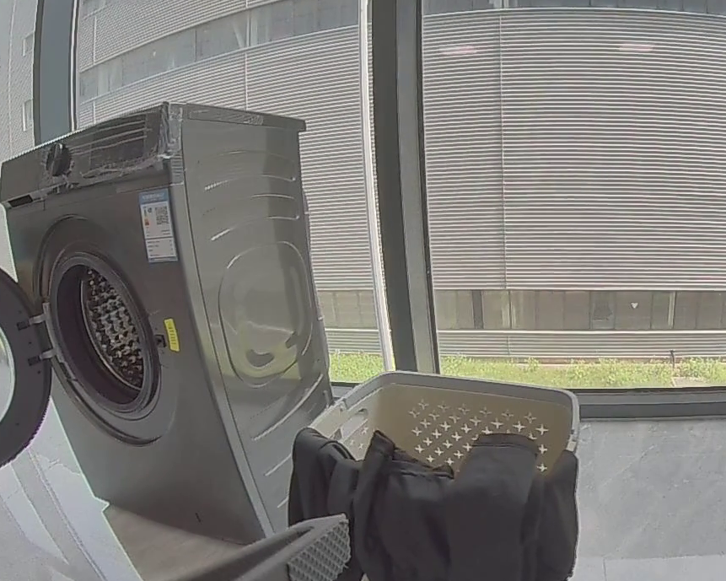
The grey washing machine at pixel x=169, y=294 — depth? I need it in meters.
0.746 m
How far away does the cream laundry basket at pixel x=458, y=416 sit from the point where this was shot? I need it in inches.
29.8 in
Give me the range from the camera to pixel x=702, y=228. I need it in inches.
35.5 in
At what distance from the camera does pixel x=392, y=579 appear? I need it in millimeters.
540 mm
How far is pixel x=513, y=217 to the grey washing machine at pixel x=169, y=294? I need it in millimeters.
818 mm
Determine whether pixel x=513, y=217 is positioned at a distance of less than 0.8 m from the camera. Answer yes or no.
no
